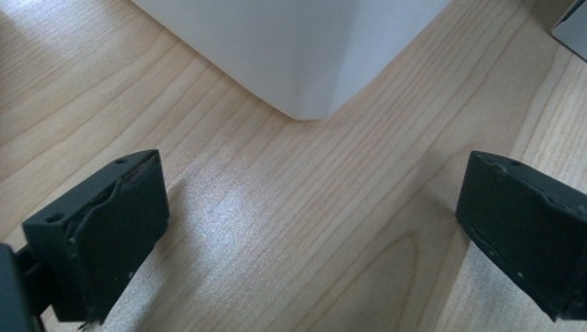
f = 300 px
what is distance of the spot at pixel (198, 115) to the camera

Close to 11.3 centimetres.

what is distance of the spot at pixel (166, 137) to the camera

Close to 11.0 centimetres.

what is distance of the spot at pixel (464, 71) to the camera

Close to 12.6 centimetres.

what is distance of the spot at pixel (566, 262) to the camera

Close to 5.9 centimetres.

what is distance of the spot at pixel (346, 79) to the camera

Close to 8.4 centimetres.

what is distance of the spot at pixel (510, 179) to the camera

Close to 7.0 centimetres.

